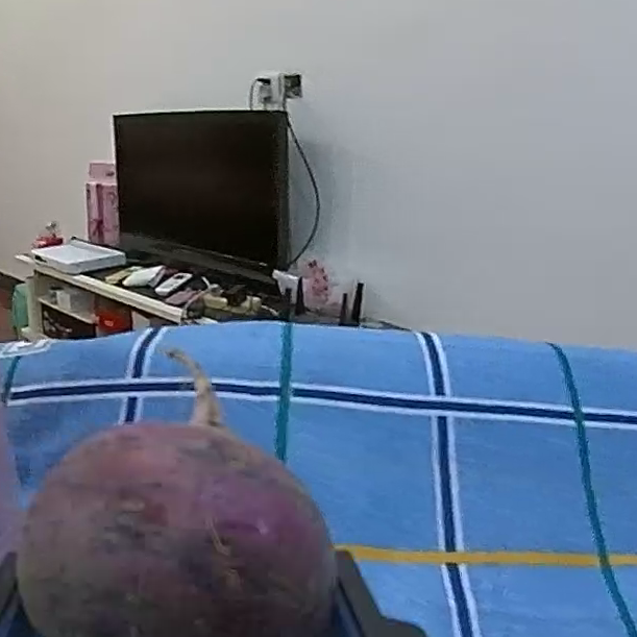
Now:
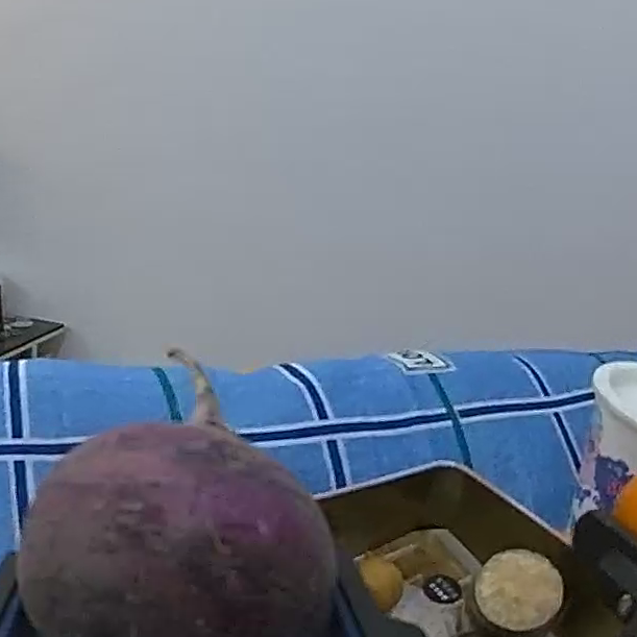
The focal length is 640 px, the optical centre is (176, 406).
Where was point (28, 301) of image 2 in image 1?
[379, 303]
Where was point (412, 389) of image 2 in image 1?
out of view
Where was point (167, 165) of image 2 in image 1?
[537, 186]
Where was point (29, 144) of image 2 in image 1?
[395, 147]
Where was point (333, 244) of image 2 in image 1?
out of view
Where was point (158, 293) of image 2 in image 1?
[517, 311]
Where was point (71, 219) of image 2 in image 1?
[434, 227]
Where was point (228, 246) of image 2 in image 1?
[591, 274]
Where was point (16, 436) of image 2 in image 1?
out of view
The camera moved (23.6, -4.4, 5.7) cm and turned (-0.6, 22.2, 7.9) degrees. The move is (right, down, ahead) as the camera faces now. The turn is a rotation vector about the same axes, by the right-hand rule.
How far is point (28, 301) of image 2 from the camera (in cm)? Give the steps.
Same point in image 1: (379, 303)
Lens distortion: too large to triangulate
Depth by eye: about 163.8 cm
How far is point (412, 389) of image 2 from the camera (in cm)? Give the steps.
Same point in image 1: out of view, so can't triangulate
Depth by eye: about 33.9 cm
